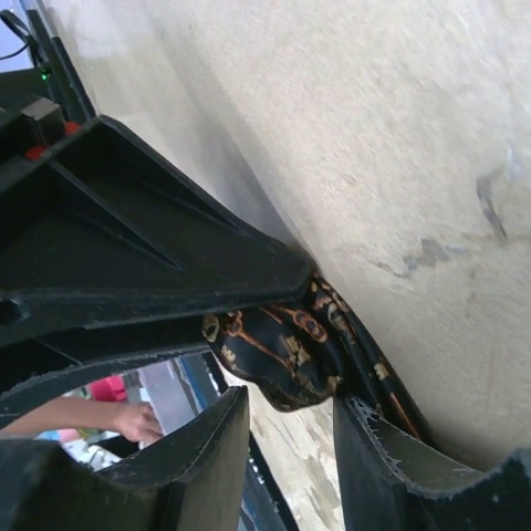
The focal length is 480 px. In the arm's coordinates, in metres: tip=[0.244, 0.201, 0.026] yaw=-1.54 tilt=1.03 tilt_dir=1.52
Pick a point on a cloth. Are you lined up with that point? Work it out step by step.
Cloth: at (298, 347)
Where the gripper would land if lowered vertically: (287, 390)
Gap right in the image ~ 0.002 m
Gap up in the image ~ 0.019 m
Image right, in the arm's axes = (cos(yaw), sin(yaw)) = (cos(-1.54), sin(-1.54)) = (0.031, -1.000)
Image up, in the arm's axes = (-sin(yaw), cos(yaw)) = (1.000, 0.031)
Move = gap right * image right + gap up * image up = 0.002 * (0.031, -1.000) + 0.019 * (1.000, 0.031) = (0.019, -0.001) m
New position = tip + move = (0.244, 0.201) + (0.019, -0.001) = (0.263, 0.200) m
Distance to move = sqrt(0.019**2 + (-0.001)**2) = 0.019 m
Lined up (within 0.02 m)? 0.019 < 0.02, so yes
